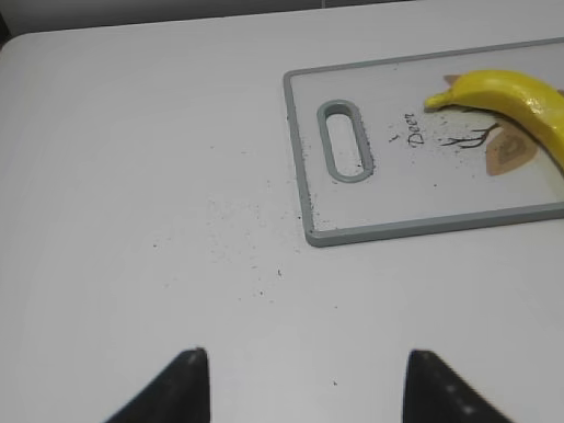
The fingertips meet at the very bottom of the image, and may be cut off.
From the hand's current position, the board at (381, 197) is to the right.
